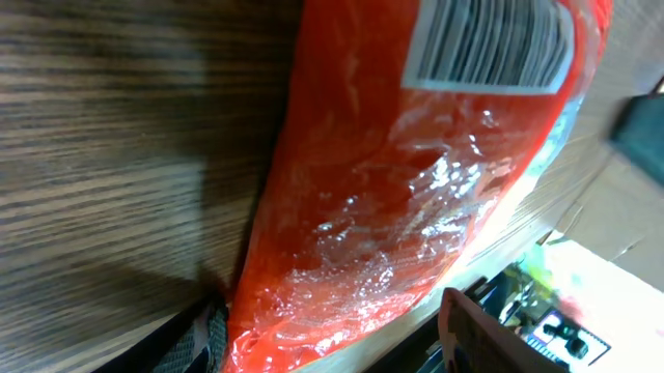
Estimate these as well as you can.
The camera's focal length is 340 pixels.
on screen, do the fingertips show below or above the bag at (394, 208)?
Below
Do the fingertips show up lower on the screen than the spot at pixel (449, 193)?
Yes
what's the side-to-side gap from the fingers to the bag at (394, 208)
Right: 1.6 centimeters
